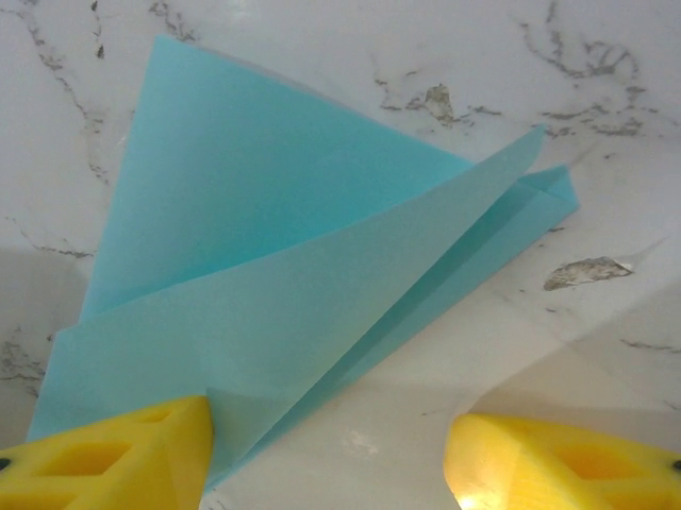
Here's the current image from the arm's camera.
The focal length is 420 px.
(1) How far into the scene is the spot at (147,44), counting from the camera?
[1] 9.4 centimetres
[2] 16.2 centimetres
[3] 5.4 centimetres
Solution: [1]
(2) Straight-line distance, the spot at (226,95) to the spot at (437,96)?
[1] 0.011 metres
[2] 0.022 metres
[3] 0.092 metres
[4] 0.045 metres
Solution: [4]
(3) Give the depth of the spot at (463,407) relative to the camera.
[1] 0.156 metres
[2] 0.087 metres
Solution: [2]
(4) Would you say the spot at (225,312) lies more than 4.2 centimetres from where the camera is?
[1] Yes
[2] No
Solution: [1]
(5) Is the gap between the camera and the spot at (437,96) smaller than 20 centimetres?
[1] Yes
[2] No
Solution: [1]
